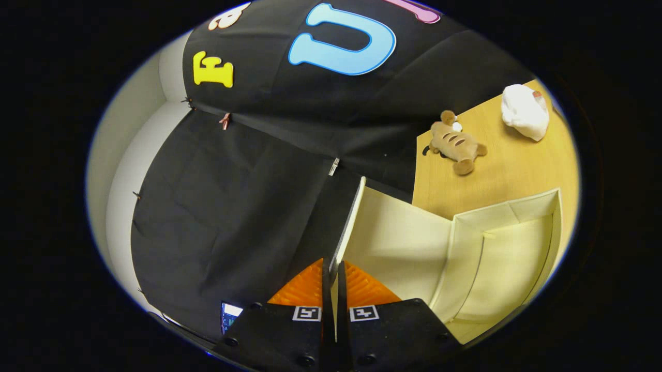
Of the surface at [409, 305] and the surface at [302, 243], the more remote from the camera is the surface at [302, 243].
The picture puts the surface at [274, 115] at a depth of 0.76 m.
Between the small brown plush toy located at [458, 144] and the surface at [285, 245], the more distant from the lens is the surface at [285, 245].
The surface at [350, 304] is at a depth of 0.08 m.
